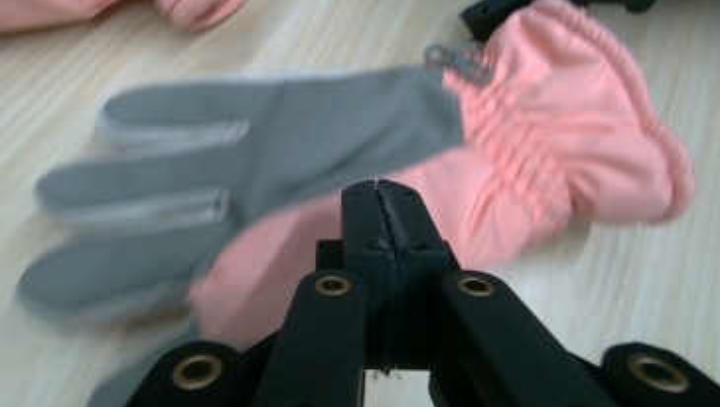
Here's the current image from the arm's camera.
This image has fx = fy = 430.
the surface at (614, 275) distance from the surface at (144, 139): 7.7 inches
the surface at (507, 151) / the surface at (206, 99) distance: 4.8 inches
the surface at (507, 151) depth (from camera): 6.6 inches
the surface at (385, 8) z distance from camera: 8.3 inches
the surface at (87, 93) → the surface at (387, 386) length: 6.5 inches
depth reading for the surface at (614, 275): 7.1 inches
